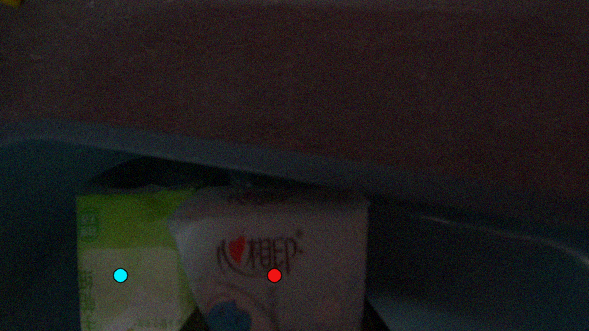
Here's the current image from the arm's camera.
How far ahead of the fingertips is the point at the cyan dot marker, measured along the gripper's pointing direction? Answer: Approx. 10 millimetres
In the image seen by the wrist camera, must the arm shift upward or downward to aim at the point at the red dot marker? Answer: Up
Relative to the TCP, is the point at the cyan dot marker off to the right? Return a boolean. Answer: False
